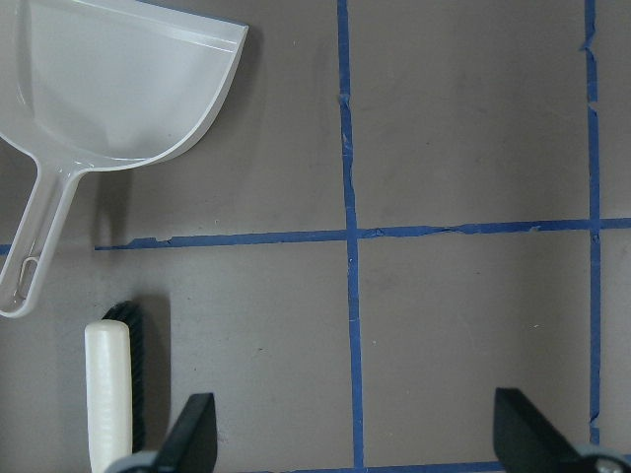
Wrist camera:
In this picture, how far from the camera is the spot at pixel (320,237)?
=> 44.6 centimeters
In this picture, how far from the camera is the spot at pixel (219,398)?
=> 45.6 centimeters
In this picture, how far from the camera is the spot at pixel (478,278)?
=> 44.8 centimeters
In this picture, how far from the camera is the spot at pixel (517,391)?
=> 14.2 centimeters
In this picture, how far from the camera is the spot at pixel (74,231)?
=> 44.6 centimeters
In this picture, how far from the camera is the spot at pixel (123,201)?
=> 44.4 centimeters
